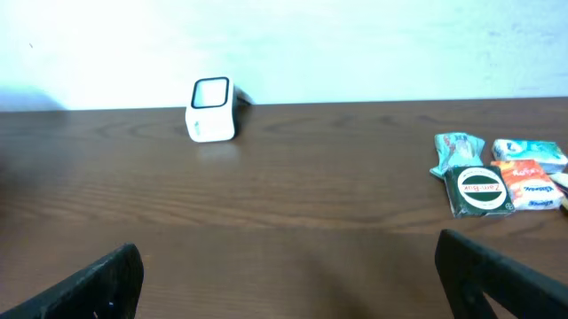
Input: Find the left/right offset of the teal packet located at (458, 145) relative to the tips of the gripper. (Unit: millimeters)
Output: Should be 264 mm right.
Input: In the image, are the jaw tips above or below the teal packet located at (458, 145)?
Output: The jaw tips appear below the teal packet located at (458, 145) in the image.
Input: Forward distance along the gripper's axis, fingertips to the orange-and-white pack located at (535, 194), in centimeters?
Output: 23.2 cm or so.
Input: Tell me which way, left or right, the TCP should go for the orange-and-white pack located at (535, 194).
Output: It's right for the orange-and-white pack located at (535, 194).
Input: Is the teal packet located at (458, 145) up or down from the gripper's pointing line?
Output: For pointing at the teal packet located at (458, 145), the required vertical shift in the tool frame is down.
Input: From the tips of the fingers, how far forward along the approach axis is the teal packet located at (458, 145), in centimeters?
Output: Looks like 33.1 cm.
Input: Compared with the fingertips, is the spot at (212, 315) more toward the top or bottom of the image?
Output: The spot at (212, 315) is nearer the bottom of the image than the fingertips.
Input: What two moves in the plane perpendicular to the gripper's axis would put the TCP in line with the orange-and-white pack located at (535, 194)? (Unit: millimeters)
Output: The gripper should go 311 mm right and 115 mm down.
